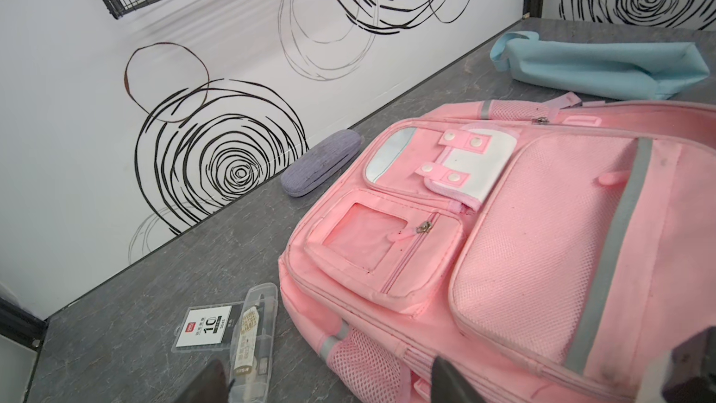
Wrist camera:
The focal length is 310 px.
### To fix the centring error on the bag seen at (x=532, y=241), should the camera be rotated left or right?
right

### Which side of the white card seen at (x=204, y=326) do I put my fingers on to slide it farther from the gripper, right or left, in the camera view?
right

